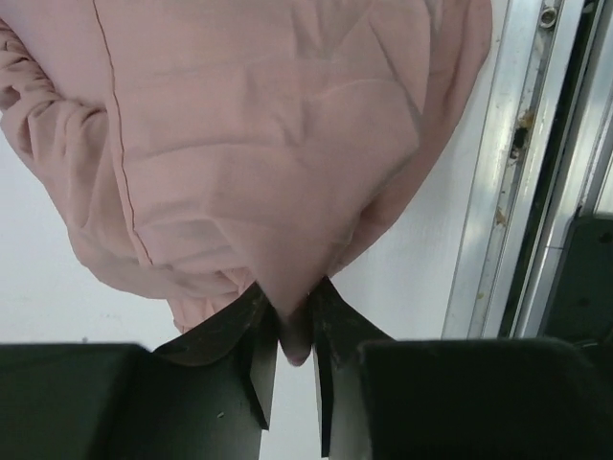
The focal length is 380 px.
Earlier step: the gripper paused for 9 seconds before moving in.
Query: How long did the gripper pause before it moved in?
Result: It paused for 9 seconds.
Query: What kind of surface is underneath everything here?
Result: A plain white surface
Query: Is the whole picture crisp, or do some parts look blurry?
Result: The picture is rather soft, with the dark gripper close to the camera looking blurry.
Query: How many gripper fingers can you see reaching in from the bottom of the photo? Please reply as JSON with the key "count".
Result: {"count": 2}
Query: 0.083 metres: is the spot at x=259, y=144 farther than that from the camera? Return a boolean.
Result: true
